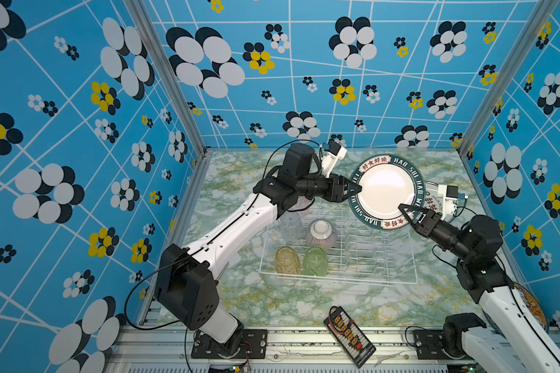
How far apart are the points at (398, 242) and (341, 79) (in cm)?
62.5
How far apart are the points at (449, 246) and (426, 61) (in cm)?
65.1
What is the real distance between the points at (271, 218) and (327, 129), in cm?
71.4
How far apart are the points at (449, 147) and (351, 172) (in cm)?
75.6
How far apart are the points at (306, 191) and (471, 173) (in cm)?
89.2
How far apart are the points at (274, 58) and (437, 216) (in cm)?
73.2
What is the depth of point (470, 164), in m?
1.206
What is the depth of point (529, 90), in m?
0.882
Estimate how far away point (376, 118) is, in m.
1.151
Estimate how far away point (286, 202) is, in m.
0.573
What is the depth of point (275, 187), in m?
0.583
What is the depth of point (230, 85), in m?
1.032
